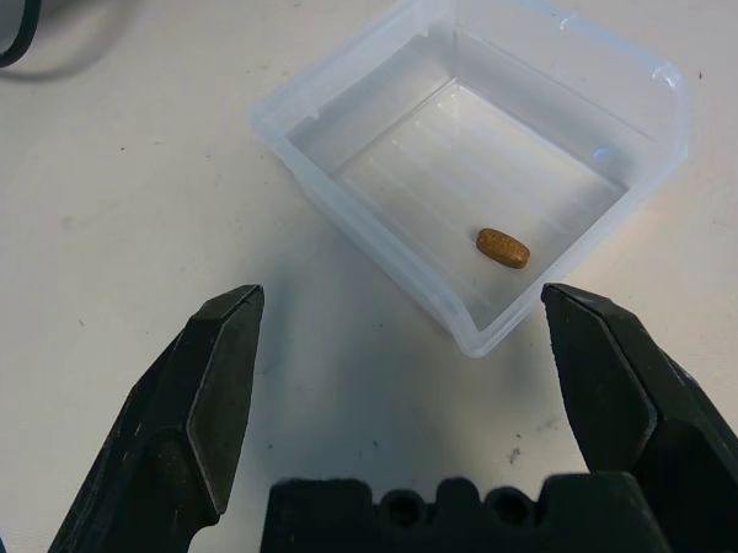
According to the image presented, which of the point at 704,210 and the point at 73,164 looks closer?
the point at 704,210

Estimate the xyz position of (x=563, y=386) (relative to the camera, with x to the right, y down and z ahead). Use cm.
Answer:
(4.5, 2.6, 11.3)

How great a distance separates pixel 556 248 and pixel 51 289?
0.205m

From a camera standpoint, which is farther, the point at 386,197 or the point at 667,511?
the point at 386,197

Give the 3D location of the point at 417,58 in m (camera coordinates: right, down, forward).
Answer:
(0.022, -0.101, 0.222)

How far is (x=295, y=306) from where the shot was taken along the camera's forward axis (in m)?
0.182

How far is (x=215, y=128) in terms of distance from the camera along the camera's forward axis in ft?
0.764

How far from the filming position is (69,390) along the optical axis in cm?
18.0

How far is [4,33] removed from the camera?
0.287 meters

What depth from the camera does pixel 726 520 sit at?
0.225 feet

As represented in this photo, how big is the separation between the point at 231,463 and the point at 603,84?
194mm

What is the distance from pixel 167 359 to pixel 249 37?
8.95 inches

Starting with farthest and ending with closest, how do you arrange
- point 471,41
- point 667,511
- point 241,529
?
point 471,41
point 241,529
point 667,511

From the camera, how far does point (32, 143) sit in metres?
0.251

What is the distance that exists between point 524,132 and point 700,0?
112mm

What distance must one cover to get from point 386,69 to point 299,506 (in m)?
0.202

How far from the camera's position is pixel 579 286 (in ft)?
0.551

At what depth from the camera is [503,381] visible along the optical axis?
0.158 metres

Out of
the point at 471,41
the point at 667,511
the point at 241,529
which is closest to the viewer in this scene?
the point at 667,511

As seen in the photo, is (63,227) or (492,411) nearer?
(492,411)

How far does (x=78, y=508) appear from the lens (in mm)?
65

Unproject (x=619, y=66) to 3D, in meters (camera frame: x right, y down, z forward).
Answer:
(0.100, -0.084, 0.192)

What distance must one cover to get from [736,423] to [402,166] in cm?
14.2
